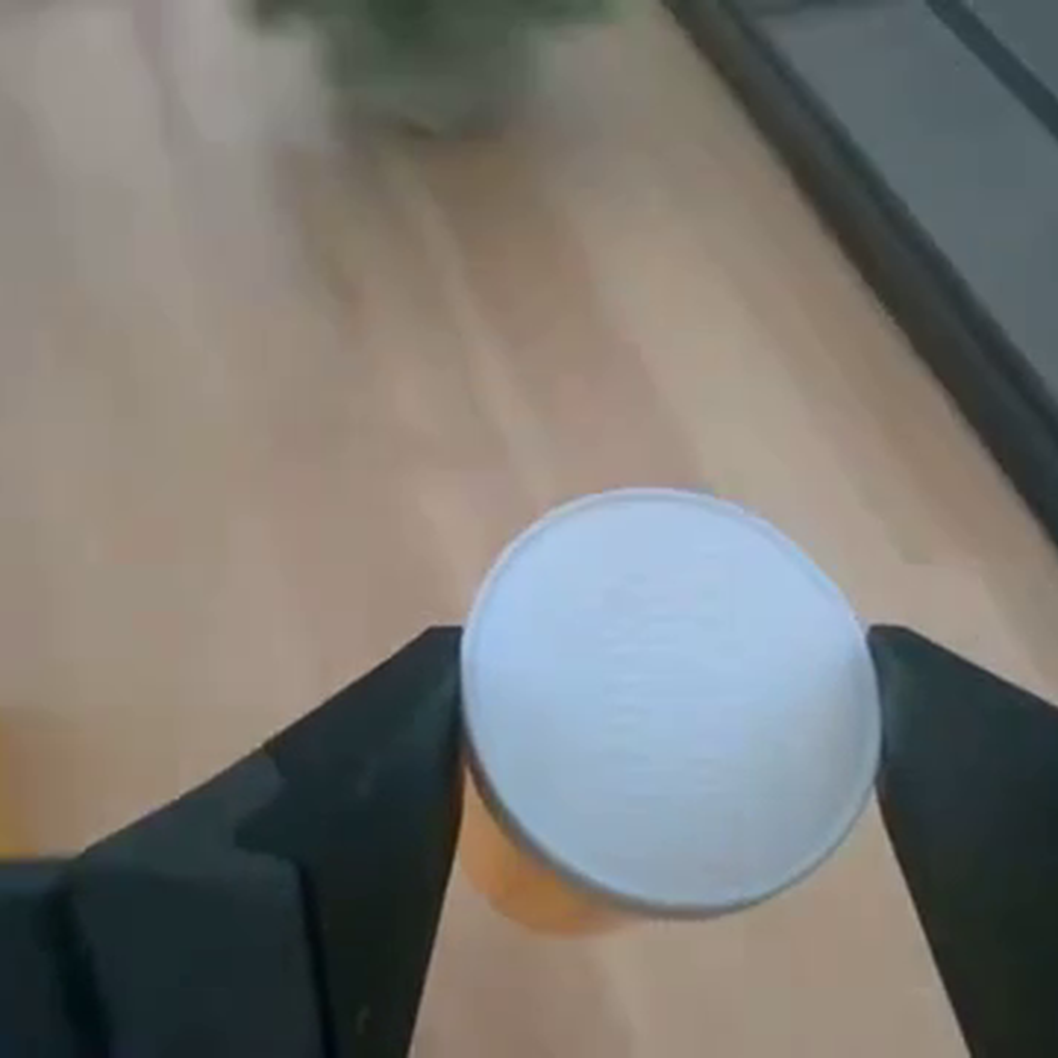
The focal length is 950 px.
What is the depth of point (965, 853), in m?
0.078
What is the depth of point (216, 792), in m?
0.067
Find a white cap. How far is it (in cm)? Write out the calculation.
Position in the image: (671, 692)
Opposite edges: (670, 489), (670, 918)
Span in pixels = 918 - 489 = 429 px
Actual span: about 4.4 cm
Distance from the camera = focal length * actual span / span in pixels = 950 * 4.4 / 429 = 9.7 cm
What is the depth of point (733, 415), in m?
0.328
